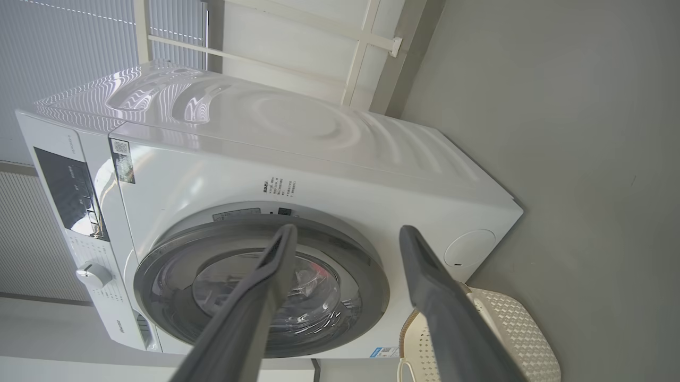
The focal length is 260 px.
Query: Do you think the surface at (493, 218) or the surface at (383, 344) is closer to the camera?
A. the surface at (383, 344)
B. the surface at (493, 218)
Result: B
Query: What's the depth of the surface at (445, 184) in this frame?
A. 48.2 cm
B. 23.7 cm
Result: A
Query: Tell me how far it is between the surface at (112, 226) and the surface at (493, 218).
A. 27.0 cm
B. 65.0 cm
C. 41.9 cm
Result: B
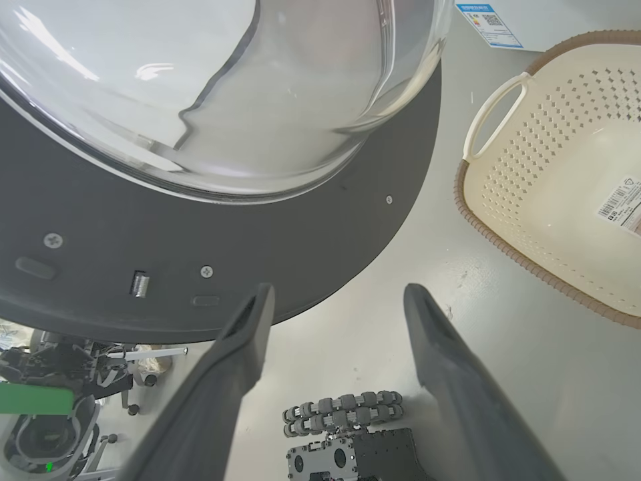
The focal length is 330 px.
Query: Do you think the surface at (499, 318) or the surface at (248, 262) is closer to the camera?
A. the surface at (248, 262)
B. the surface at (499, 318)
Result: A
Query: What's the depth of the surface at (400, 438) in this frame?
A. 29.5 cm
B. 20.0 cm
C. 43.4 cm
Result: C
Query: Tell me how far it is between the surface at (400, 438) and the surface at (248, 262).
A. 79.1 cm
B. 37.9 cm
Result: B
